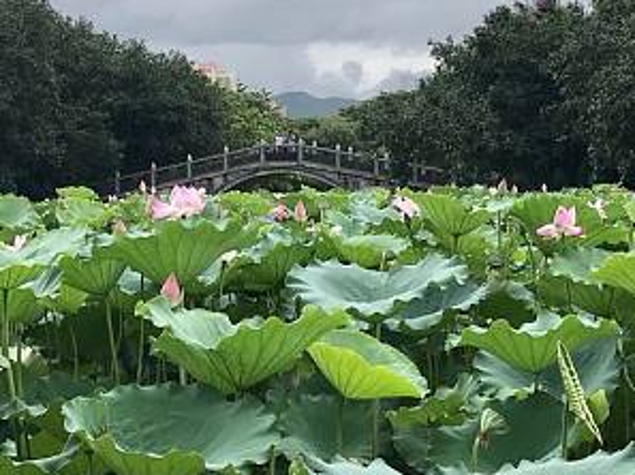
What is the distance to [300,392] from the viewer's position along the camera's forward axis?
1.44 metres

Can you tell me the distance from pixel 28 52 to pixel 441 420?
30.1 metres

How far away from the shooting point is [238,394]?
4.30ft

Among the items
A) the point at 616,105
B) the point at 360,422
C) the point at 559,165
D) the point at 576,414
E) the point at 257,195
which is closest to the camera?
the point at 576,414

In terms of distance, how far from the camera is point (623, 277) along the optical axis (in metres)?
1.62

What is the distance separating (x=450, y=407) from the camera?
4.47ft

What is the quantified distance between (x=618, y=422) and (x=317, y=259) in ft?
2.50

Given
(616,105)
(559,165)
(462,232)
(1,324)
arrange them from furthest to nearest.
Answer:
(559,165)
(616,105)
(462,232)
(1,324)

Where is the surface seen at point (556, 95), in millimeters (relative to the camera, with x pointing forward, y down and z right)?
(30559, -3736, 6307)

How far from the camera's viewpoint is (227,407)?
3.88 ft

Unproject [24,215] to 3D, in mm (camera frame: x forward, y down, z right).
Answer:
(3763, -72, -949)

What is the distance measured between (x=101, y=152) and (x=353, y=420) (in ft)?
113

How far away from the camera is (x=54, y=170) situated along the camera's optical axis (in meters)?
32.8

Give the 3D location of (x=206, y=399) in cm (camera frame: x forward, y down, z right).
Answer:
(121, 17, -12)

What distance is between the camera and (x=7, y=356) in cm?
154

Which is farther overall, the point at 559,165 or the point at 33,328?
the point at 559,165

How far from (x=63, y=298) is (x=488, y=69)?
100 feet

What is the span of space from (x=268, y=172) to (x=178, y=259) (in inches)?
1401

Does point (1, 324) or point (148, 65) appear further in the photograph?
point (148, 65)

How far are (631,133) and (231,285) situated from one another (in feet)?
77.9

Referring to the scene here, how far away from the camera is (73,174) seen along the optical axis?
112 ft

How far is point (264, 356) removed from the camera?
1.27 meters

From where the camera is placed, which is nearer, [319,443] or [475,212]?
[319,443]
